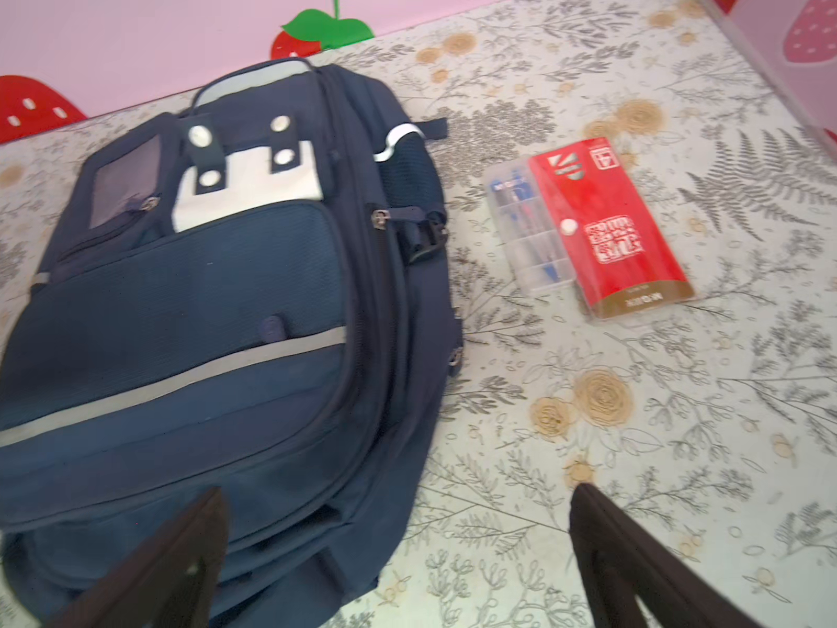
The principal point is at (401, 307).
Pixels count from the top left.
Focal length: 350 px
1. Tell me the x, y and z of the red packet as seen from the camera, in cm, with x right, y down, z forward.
(18.4, -2.1, 28.0)
